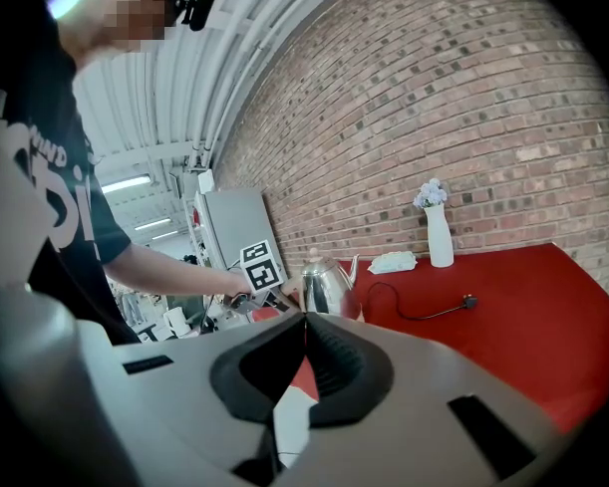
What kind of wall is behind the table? A brick wall
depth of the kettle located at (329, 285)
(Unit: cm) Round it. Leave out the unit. 35
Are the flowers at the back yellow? No, they're a pale bluish-purple.
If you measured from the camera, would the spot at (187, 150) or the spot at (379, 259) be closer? spot at (379, 259)
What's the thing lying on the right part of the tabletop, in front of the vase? A black power cord with a plug
